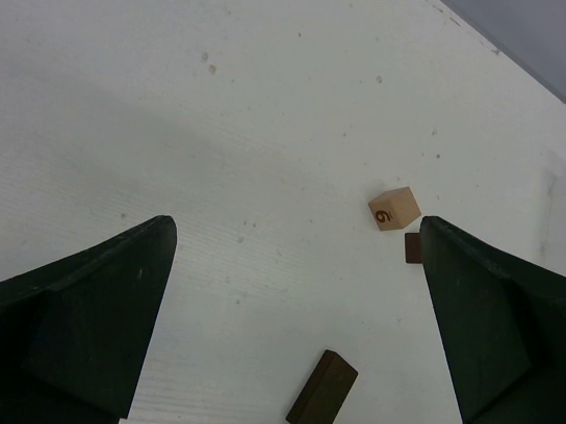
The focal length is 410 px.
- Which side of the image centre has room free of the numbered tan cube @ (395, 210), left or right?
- left
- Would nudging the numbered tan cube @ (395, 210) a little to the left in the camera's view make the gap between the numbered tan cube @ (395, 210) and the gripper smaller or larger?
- smaller
